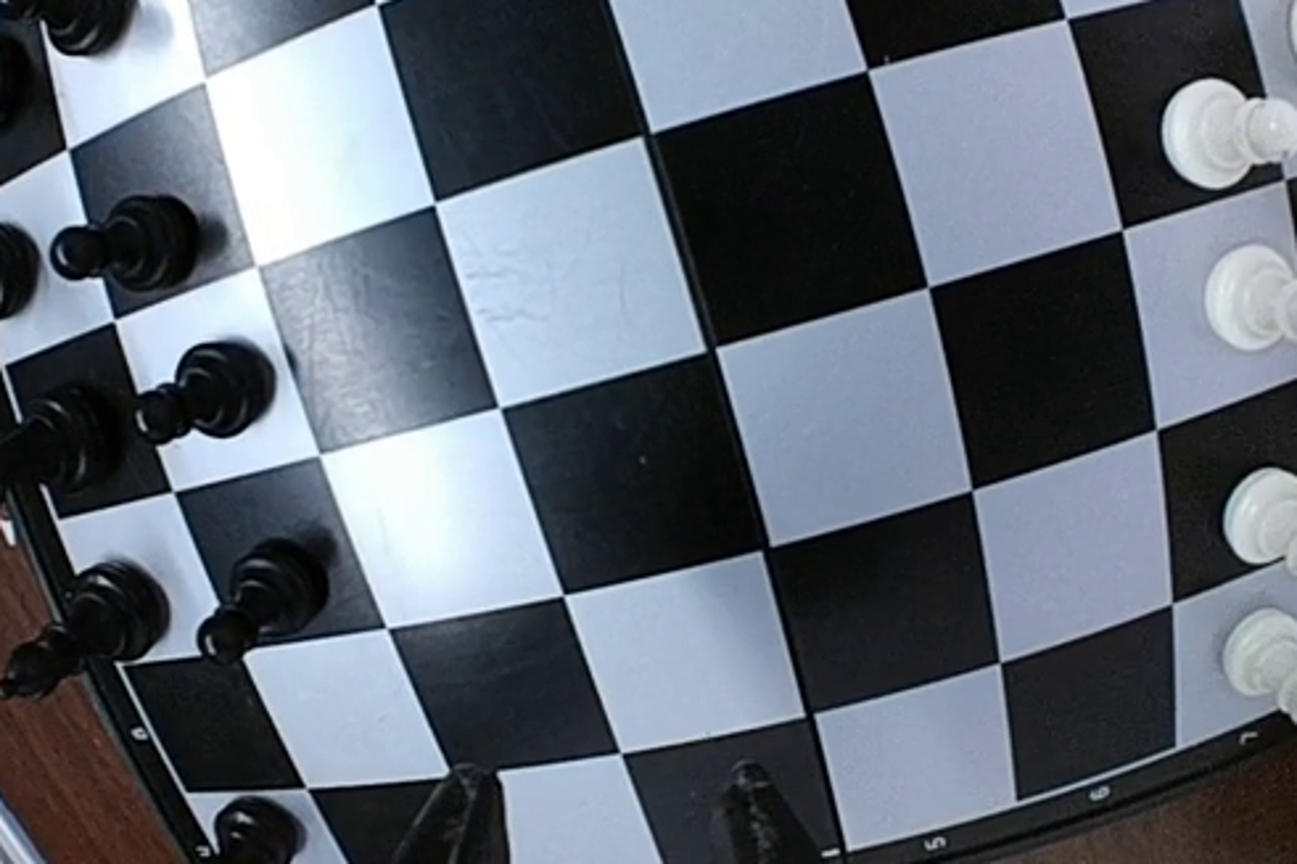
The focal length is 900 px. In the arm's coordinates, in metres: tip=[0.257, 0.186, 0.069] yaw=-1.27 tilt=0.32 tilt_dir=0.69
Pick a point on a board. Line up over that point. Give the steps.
Board: pixel (651, 85)
Going straight down, the gripper lands at: (641, 638)
Gap right in the image ≈ 0.003 m
Gap up in the image ≈ 0.084 m
Image right, in the arm's axes = (cos(yaw), sin(yaw)) = (cos(-1.27), sin(-1.27)) = (0.296, -0.955)
Image up, in the arm's axes = (-sin(yaw), cos(yaw)) = (0.955, 0.296)
Move = gap right · image right + gap up · image up = 0.003 · (0.296, -0.955) + 0.084 · (0.955, 0.296) = (0.081, 0.022) m
New position = tip + move = (0.257, 0.186) + (0.081, 0.022) = (0.338, 0.208) m
Length of the move = √(0.081² + 0.022²) = 0.084 m
Lined up to begin with (within 0.02 m)? 0.084 ≥ 0.02, so no
